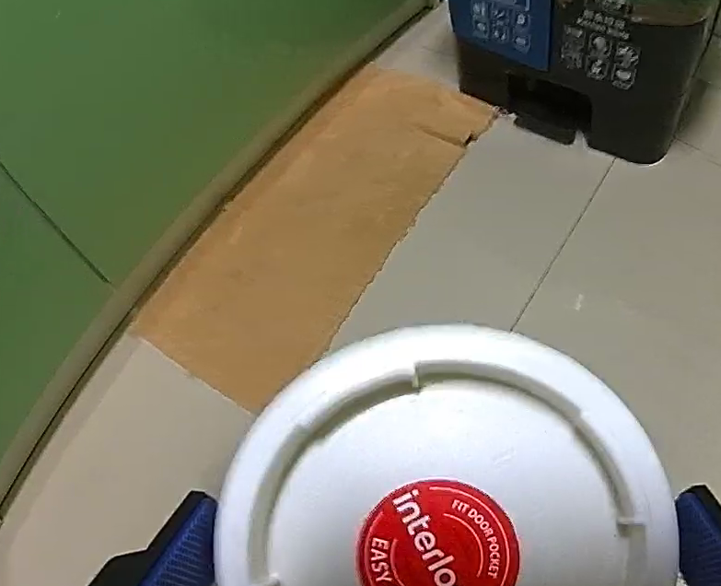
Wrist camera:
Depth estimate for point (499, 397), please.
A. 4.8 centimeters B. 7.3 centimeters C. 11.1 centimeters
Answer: C
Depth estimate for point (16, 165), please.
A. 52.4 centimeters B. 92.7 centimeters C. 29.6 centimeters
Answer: A
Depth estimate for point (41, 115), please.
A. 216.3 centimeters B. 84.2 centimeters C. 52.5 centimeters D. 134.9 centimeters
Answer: C
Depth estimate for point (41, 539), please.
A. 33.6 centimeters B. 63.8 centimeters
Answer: B
